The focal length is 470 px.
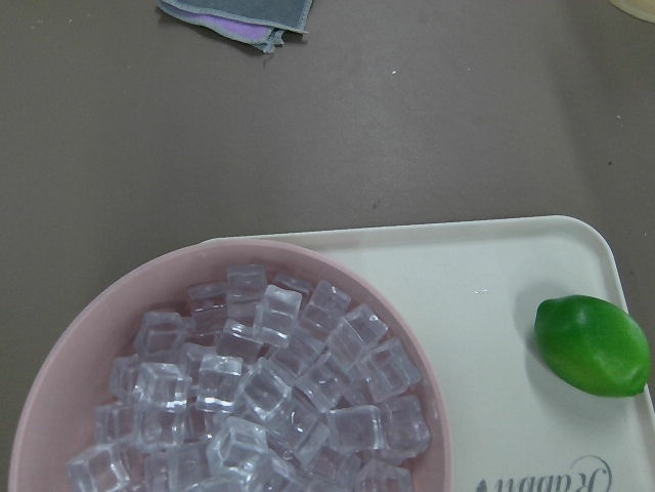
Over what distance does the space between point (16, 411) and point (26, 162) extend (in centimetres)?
19.1

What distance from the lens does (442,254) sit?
0.34m

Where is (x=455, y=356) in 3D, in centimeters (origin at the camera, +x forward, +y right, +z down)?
(32.1, 8.6, 7.6)

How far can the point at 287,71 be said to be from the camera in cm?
40.0

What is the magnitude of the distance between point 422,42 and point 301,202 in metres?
0.18

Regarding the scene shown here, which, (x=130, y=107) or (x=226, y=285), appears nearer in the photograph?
(x=226, y=285)

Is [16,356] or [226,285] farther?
[16,356]

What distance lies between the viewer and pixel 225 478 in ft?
0.77

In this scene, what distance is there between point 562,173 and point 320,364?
0.25 m

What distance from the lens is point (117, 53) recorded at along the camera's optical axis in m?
0.41

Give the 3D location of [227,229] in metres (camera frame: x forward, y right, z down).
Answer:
(0.356, -0.076, -0.012)

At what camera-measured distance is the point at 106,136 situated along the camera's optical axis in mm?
383

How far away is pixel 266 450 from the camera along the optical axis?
0.24m

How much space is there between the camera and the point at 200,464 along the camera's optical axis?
0.24 metres

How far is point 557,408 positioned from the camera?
0.31m

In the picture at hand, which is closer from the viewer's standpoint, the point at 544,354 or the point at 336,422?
the point at 336,422

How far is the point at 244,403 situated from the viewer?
9.87 inches

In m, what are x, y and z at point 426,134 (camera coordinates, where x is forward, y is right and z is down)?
(0.378, 0.078, -0.088)

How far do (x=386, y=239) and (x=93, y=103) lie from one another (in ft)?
0.88

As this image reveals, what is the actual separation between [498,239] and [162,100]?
11.45 inches

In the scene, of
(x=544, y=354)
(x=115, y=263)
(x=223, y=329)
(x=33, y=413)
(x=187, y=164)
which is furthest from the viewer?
(x=187, y=164)

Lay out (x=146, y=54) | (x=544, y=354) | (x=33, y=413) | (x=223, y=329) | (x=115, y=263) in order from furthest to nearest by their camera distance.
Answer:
(x=146, y=54), (x=115, y=263), (x=544, y=354), (x=223, y=329), (x=33, y=413)

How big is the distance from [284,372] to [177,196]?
179mm
